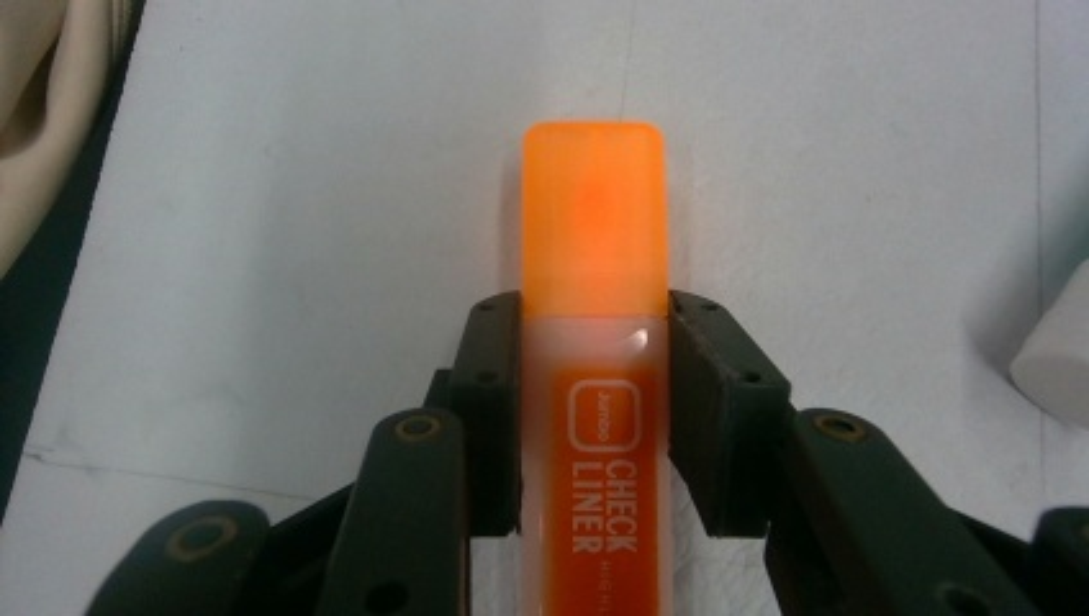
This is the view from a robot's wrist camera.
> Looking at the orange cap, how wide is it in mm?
22
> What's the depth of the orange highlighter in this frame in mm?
84
